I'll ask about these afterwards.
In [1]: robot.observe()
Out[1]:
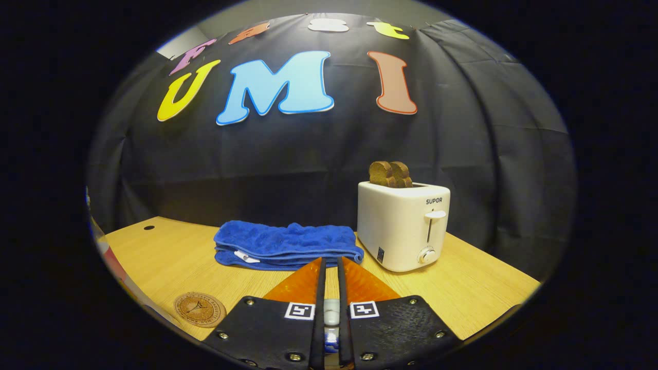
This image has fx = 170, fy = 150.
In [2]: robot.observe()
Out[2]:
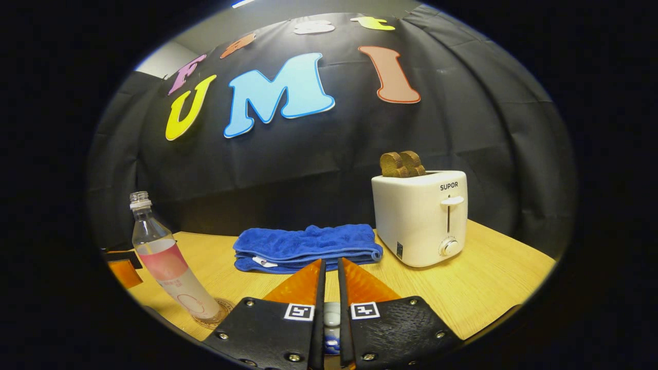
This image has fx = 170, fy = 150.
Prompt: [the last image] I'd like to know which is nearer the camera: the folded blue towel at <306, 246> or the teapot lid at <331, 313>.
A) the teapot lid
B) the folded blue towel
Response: A

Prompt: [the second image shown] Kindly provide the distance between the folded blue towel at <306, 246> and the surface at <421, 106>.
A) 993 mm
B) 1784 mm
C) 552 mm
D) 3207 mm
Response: C

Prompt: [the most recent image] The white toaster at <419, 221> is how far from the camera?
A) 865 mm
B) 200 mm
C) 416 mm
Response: B

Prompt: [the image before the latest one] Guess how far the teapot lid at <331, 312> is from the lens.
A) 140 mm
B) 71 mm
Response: B

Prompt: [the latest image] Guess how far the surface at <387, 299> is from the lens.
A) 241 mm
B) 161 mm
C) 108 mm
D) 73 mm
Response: D

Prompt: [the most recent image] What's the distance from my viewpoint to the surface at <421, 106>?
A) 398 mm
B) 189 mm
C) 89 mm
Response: A

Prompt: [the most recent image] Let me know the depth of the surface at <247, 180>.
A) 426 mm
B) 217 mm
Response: A

